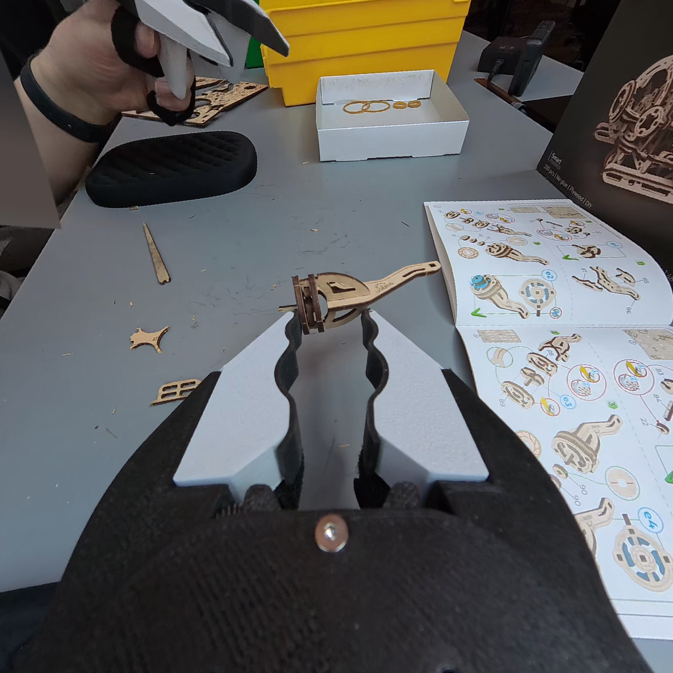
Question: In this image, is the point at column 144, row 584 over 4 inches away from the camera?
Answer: No.

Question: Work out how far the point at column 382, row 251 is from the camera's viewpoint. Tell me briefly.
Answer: Looks like 9.8 inches.

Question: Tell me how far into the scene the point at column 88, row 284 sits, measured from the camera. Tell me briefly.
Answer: Depth: 9.5 inches.

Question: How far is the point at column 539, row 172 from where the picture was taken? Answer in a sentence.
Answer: Its depth is about 12.0 inches.

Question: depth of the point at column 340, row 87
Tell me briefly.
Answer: Estimated at 16.6 inches.

